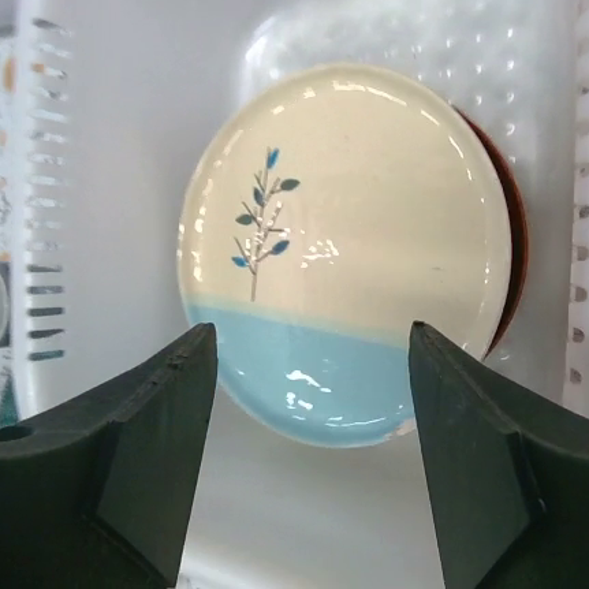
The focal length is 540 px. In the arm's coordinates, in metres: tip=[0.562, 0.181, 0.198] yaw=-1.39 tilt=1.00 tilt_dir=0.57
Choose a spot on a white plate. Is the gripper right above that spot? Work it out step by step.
White plate: pixel (346, 216)
Where the gripper would land: (445, 312)
Gap right in the image ≈ -0.053 m
Gap up in the image ≈ 0.048 m
Image right, in the arm's axes = (cos(yaw), sin(yaw)) = (cos(-1.39), sin(-1.39)) = (0.180, -0.984)
Image up, in the arm's axes = (-sin(yaw), cos(yaw)) = (0.984, 0.180)
Move = gap right · image right + gap up · image up = -0.053 · (0.180, -0.984) + 0.048 · (0.984, 0.180) = (0.038, 0.061) m
Goal = tip + move = (0.562, 0.181) + (0.038, 0.061) = (0.600, 0.242) m
Length of the move = √(0.038² + 0.061²) = 0.072 m
Lined up (within 0.02 m)? 0.072 ≥ 0.02, so no
